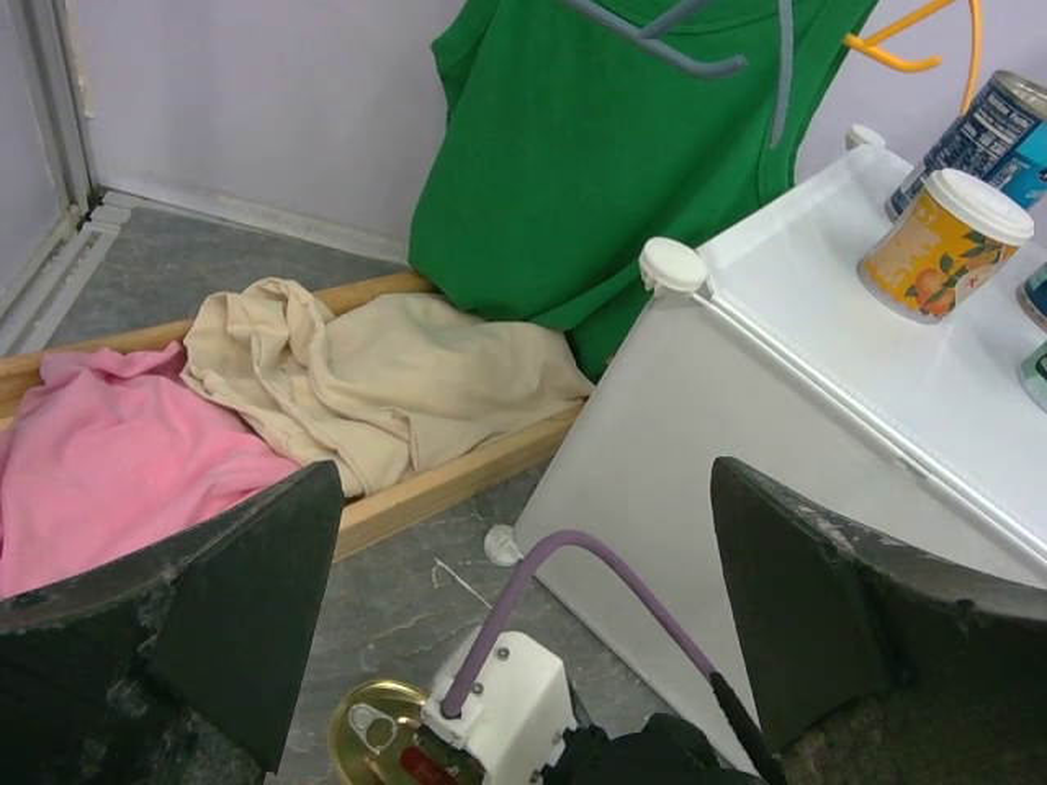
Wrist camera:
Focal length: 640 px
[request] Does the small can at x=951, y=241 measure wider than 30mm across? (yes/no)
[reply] Yes
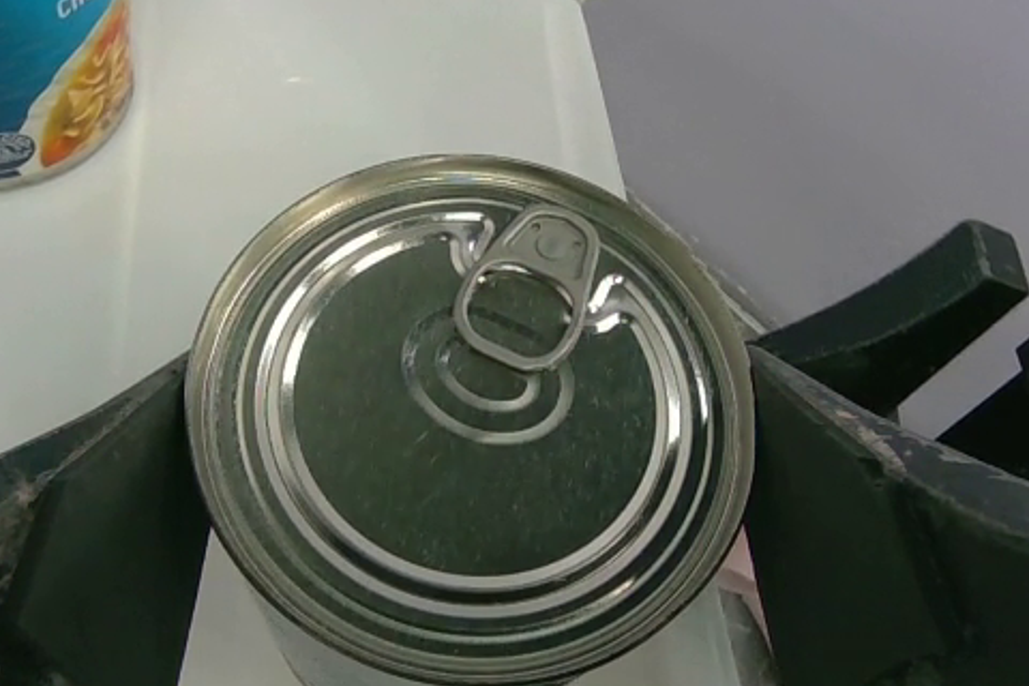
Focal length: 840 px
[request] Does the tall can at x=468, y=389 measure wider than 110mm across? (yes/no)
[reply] No
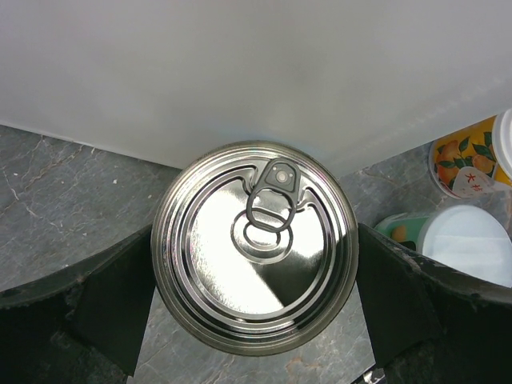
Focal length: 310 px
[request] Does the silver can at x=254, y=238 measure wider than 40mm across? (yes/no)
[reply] Yes
